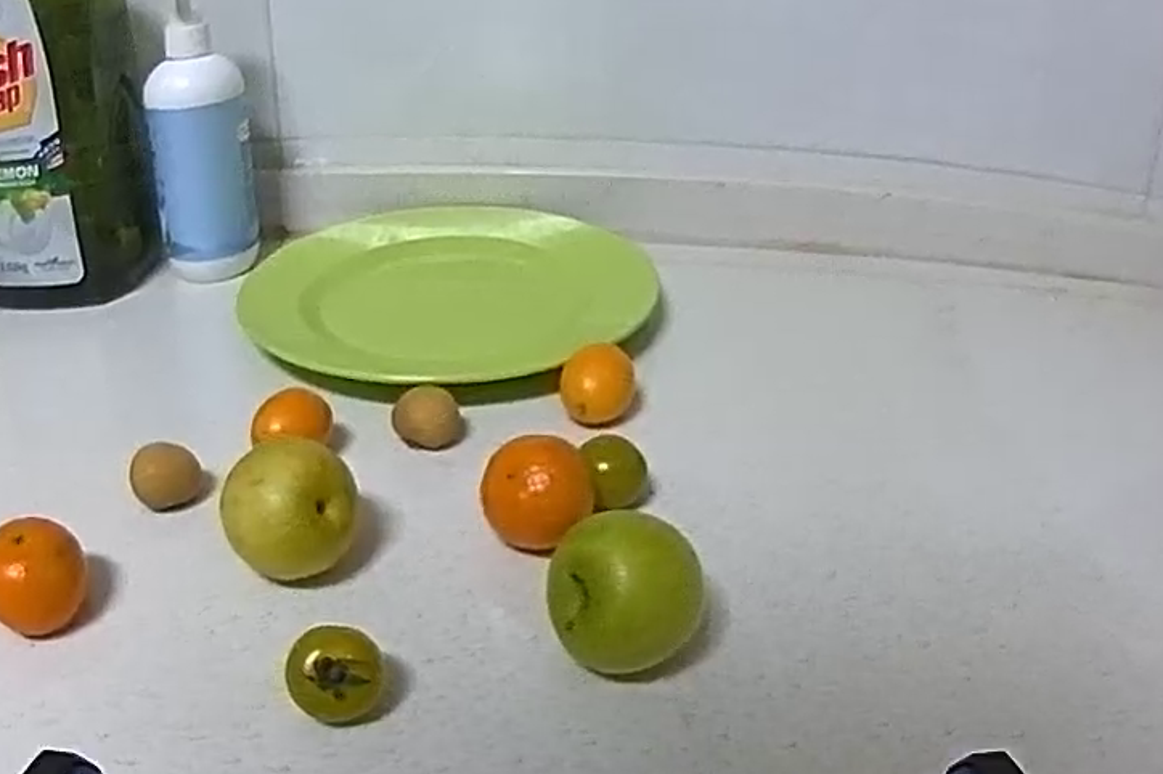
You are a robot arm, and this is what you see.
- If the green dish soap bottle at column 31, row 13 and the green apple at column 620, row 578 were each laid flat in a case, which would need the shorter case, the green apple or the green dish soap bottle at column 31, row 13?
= the green apple
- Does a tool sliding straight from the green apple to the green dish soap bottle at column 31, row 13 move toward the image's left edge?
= yes
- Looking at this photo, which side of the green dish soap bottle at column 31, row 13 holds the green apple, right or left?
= right
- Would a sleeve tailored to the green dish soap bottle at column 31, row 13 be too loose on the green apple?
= yes
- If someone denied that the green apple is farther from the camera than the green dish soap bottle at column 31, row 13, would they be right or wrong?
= right
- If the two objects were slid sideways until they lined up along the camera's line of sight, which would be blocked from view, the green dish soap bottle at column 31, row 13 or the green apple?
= the green dish soap bottle
